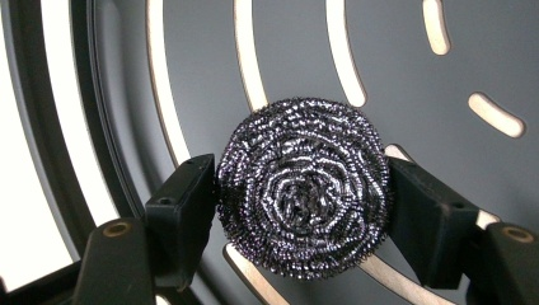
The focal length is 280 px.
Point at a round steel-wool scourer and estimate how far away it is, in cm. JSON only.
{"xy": [304, 206], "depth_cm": 6.9}
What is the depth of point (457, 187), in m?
0.117
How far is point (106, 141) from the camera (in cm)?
12.5
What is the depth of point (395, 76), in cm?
11.8
